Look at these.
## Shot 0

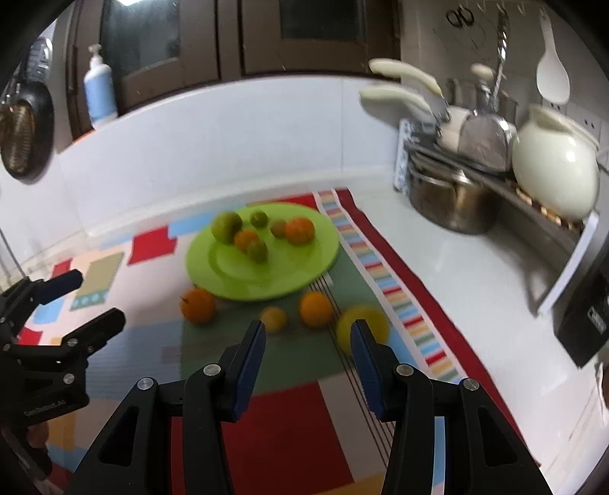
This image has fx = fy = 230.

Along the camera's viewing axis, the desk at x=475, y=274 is 11.2in out.
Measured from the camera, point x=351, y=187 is 18.3in away.
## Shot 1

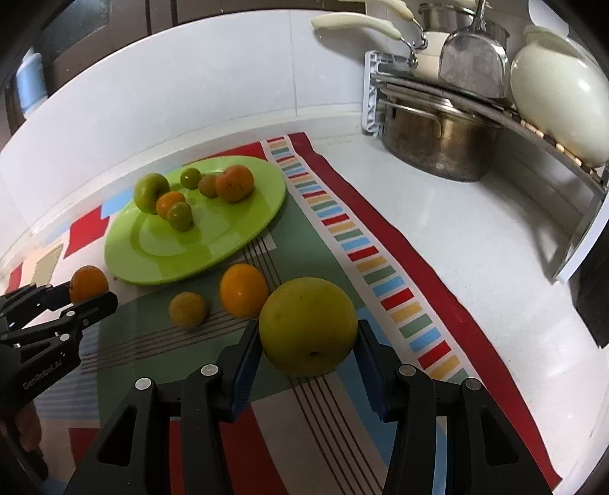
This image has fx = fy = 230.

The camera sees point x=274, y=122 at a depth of 12.9in.
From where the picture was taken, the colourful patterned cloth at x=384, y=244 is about 7.8in away.
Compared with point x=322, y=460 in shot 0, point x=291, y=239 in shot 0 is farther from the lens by 7.5in.
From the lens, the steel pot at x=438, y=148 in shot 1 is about 10.0in away.
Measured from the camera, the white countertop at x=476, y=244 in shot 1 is 7.7in away.
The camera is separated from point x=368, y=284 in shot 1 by 6.7in.
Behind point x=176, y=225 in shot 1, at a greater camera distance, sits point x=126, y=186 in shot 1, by 3.0in.
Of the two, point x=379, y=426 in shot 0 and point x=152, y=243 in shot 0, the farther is point x=152, y=243 in shot 0.
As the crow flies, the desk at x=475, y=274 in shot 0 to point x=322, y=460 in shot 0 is 12.3in.
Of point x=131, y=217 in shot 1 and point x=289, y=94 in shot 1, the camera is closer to point x=131, y=217 in shot 1.
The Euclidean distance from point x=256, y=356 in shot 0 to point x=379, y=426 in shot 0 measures 5.5in.
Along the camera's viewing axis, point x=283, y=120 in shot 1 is 13.0in out.
